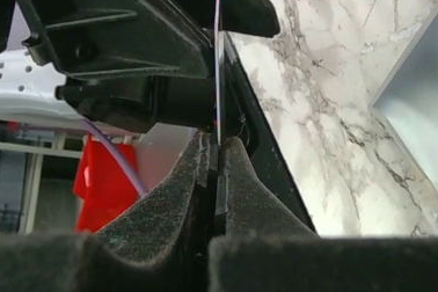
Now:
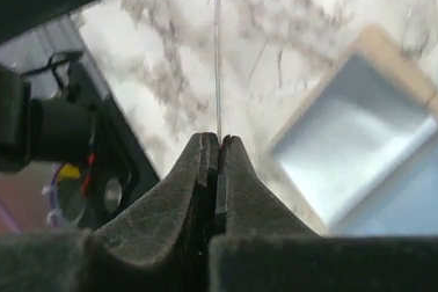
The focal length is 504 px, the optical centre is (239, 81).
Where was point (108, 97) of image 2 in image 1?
[235, 61]
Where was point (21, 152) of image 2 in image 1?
[148, 112]
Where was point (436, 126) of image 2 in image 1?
out of view
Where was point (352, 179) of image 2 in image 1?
out of view
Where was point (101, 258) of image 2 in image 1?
on the gripper
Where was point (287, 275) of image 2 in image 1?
on the gripper
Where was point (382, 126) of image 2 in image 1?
out of view
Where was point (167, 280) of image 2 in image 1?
on the gripper
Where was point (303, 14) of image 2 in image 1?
out of view
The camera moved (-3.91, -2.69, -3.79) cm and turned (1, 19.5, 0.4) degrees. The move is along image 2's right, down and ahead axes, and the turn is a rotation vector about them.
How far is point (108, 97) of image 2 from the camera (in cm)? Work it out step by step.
Match in image 1: (235, 61)
Lens distortion: small
Corrected for the turn = (235, 61) rotated by (-1, -19.5, -0.4) degrees = (56, 70)
Shift in x = 56 - 108 = -52 px
Pixels from centre = 56 - 239 = -183 px
Depth = (focal length * move right - pixels from centre * move ahead) / shift = (504 * (-3.91) - (-183) * (-3.79)) / (-52) = (-1970.64 - 693.57) / (-52) = -2664.21 / (-52) = 51.2 cm
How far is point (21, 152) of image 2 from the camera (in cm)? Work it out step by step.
Match in image 1: (148, 112)
Lens distortion: small
Corrected for the turn = (148, 112) rotated by (-1, -19.5, -0.4) degrees = (-49, 127)
Shift in x = -49 - 21 = -70 px
Pixels from centre = -49 - 239 = -288 px
Depth = (focal length * move right - pixels from centre * move ahead) / shift = (504 * (-3.91) - (-288) * (-3.79)) / (-70) = (-1970.64 - 1091.52) / (-70) = -3062.16 / (-70) = 43.7 cm
